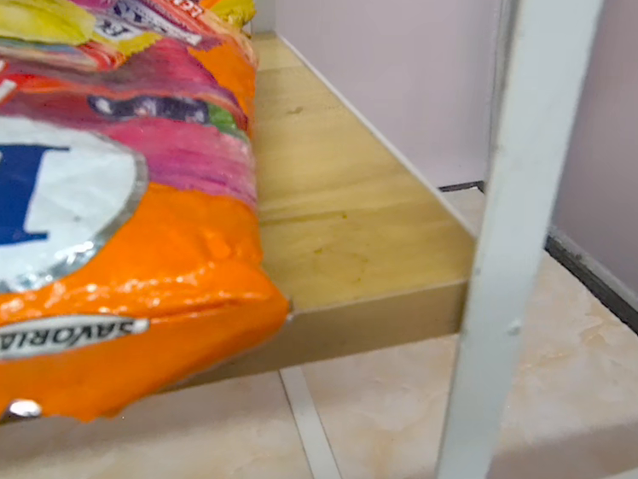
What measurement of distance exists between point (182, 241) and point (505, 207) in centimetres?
4.9

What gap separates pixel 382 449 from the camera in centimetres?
27.2

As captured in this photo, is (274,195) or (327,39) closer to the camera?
(274,195)

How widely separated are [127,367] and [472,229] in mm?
75

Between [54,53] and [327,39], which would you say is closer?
[54,53]

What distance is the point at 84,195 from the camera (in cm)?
8.2

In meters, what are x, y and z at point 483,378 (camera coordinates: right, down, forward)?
(0.030, 0.024, 0.108)

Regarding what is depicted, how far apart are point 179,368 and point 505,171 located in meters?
0.054

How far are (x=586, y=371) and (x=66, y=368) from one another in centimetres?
31.0

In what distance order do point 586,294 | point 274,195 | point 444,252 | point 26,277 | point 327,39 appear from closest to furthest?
point 26,277 < point 444,252 < point 274,195 < point 586,294 < point 327,39

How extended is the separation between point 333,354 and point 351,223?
29mm

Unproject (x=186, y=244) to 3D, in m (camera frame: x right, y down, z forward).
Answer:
(-0.019, 0.001, 0.077)

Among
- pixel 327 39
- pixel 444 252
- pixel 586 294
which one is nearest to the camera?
pixel 444 252

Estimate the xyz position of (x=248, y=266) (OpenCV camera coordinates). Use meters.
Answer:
(-0.010, 0.004, 0.078)

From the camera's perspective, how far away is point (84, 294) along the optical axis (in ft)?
0.239

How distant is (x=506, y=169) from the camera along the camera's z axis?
88 mm

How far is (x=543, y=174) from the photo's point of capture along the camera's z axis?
90 mm

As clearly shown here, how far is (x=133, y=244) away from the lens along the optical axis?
0.249 ft

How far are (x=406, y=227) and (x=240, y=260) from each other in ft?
0.156

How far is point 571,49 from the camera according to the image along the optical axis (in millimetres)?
81

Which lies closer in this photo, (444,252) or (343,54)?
(444,252)

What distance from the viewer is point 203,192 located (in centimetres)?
8.9

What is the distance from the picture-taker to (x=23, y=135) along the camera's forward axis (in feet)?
0.293
